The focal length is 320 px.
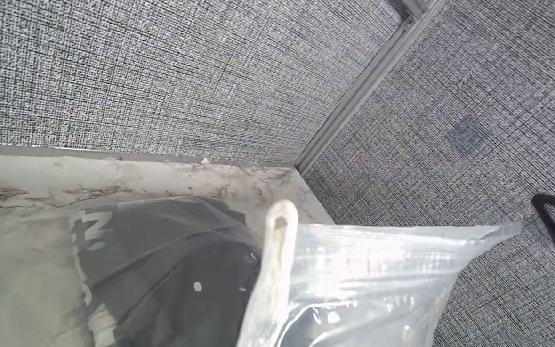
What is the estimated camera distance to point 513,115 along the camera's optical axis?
68.7cm

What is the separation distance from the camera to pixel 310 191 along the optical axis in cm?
88.4

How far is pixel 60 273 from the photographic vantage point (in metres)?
0.342

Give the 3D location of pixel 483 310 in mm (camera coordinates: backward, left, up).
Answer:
(-700, -455, -288)

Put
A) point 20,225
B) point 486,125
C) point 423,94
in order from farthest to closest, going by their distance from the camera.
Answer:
point 423,94, point 486,125, point 20,225

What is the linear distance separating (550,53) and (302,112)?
485 mm

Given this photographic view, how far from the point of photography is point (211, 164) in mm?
671

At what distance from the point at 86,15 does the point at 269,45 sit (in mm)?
304

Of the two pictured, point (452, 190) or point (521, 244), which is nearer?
point (521, 244)

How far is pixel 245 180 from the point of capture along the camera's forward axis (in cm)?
71.3

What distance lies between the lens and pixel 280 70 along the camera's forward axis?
67.2cm

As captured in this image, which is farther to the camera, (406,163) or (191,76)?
(406,163)

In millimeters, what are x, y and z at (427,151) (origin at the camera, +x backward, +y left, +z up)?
(-780, -353, 44)

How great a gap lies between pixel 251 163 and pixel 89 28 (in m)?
0.431

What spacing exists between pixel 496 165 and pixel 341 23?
0.427 m

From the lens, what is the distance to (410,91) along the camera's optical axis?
805 mm

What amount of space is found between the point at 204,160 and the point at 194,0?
28.3cm

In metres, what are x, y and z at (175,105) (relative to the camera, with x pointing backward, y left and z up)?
(-0.580, 0.186, 0.112)

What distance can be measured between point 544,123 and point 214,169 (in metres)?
0.655

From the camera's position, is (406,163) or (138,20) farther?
(406,163)

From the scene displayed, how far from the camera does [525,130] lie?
67.4 centimetres

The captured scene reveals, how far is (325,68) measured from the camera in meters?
0.748

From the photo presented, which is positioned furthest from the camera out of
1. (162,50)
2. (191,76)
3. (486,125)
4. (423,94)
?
(423,94)
